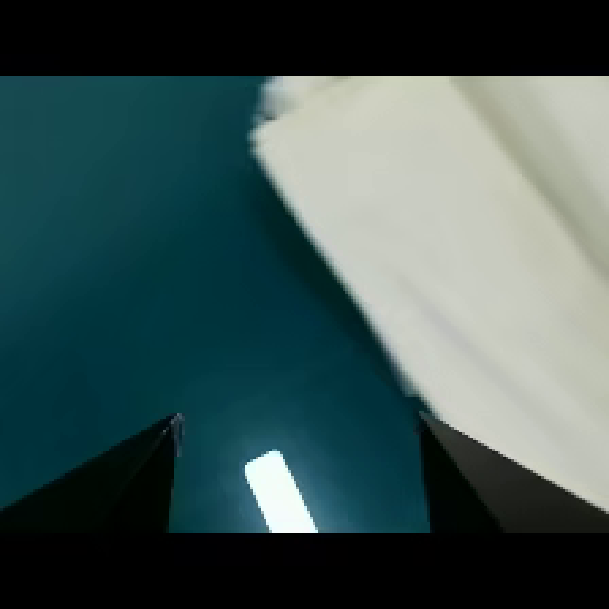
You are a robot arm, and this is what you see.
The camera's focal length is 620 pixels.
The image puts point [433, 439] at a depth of 16.1 centimetres.
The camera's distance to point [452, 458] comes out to 14.4 centimetres.
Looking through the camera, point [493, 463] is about 13.6 centimetres away.
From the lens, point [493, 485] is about 12.6 centimetres away.
